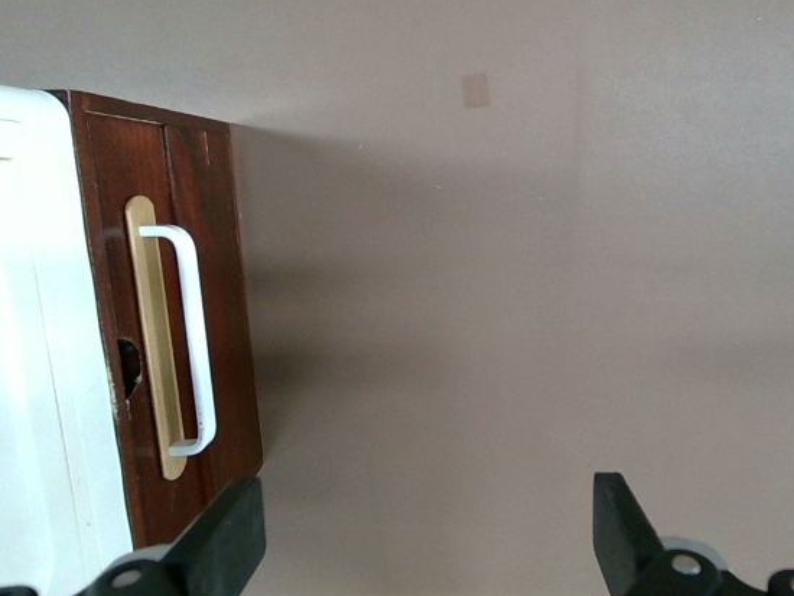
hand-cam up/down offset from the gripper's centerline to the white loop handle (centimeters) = 0.7 up
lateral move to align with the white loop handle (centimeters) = 17.9 to the left
